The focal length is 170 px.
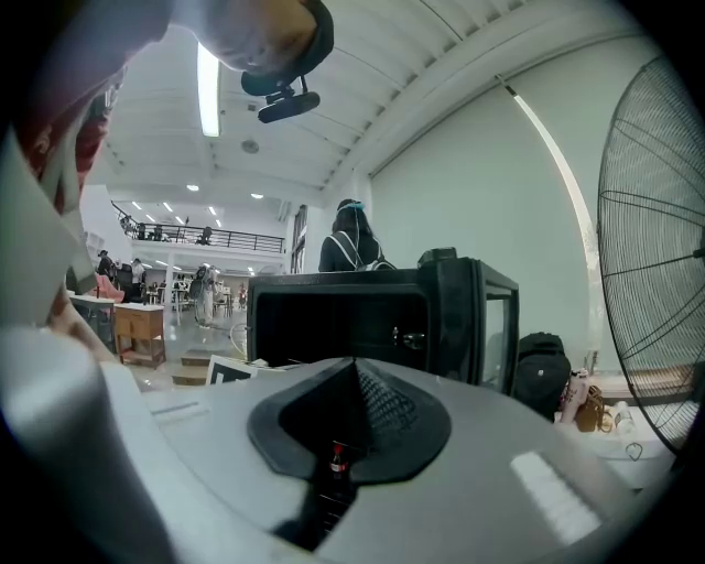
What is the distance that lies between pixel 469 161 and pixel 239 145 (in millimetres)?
2701

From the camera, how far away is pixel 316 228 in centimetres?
325.5

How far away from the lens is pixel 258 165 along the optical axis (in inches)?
82.95

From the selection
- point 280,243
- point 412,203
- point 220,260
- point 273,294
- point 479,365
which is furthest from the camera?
point 280,243

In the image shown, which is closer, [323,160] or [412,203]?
[412,203]

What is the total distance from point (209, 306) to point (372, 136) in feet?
15.39

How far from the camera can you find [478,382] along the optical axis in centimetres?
12.9

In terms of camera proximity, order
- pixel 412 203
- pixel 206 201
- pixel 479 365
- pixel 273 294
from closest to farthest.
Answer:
pixel 479 365 → pixel 273 294 → pixel 412 203 → pixel 206 201

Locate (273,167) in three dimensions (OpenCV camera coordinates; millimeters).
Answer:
(-1279, -1726, 2203)

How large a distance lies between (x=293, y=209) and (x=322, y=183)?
208.17 inches

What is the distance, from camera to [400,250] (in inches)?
60.99

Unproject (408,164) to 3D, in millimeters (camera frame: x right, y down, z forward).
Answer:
(555, -1162, 1485)

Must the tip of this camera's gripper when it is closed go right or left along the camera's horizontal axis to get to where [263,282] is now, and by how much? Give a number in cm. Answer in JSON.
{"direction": "left", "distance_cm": 17.5}

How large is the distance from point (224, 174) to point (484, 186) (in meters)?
3.38

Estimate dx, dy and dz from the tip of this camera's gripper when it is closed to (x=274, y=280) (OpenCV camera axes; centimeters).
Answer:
(-14.5, -4.6, 19.2)

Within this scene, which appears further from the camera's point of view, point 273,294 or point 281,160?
point 281,160

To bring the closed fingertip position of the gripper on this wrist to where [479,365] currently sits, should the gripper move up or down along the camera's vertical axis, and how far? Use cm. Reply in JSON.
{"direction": "down", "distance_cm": 3.2}

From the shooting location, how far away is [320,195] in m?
2.90

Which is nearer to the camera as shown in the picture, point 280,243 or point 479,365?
point 479,365

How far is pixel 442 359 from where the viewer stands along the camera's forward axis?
0.516 ft

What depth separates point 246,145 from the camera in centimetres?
131.6

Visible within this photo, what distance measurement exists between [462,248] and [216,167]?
11.500ft

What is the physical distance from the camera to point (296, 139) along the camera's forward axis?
1.72m

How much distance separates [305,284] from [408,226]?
1.43 metres

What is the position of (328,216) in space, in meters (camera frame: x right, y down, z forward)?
(-0.434, -1.022, 2.698)

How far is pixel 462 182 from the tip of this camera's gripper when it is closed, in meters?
1.43

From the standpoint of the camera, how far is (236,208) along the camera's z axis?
19.200ft
